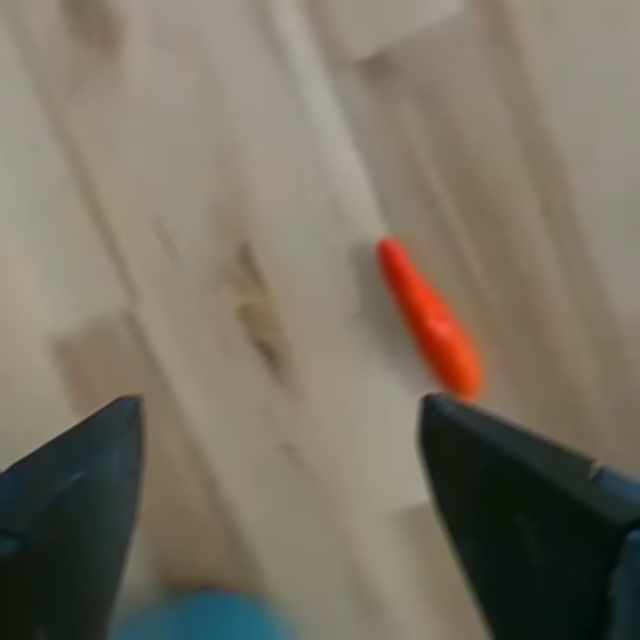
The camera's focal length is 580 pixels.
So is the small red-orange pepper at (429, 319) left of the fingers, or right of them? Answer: right
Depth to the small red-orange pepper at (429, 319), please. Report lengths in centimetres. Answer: roughly 18.2 centimeters
